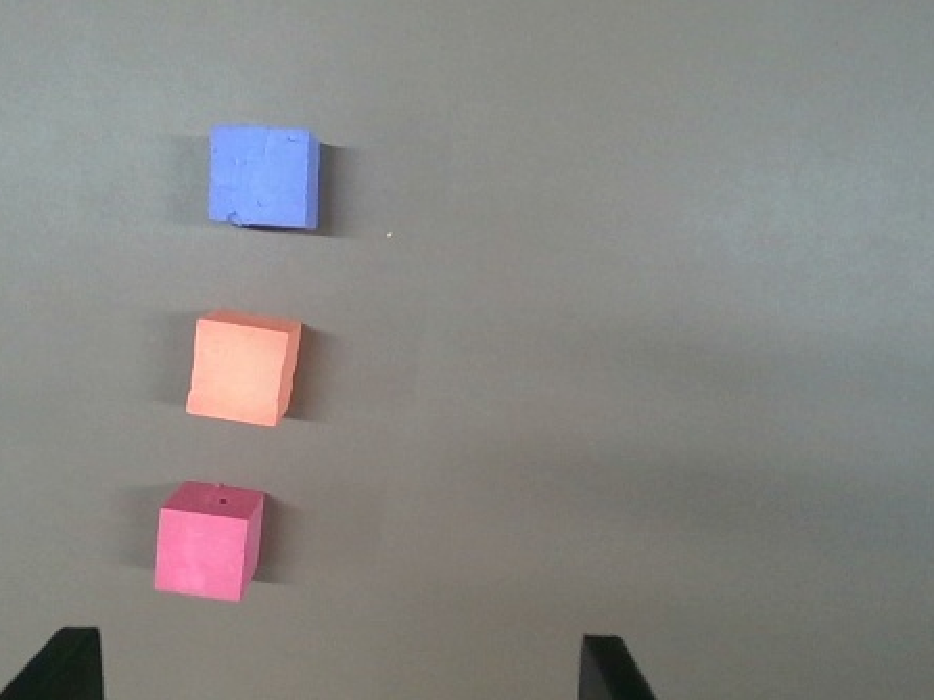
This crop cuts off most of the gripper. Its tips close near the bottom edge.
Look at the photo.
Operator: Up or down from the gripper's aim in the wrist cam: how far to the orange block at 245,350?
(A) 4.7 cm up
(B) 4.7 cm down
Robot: A
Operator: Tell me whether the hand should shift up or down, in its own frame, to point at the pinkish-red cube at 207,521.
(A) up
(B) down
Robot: B
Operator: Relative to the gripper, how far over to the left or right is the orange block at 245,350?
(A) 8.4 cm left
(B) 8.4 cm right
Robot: A
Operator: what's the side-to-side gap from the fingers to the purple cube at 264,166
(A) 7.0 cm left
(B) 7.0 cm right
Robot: A
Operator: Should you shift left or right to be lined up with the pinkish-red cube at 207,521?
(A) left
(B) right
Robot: A
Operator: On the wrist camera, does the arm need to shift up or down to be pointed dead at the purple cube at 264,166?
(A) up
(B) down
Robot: A
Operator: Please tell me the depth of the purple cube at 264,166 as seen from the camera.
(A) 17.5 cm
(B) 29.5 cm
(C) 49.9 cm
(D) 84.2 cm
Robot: C
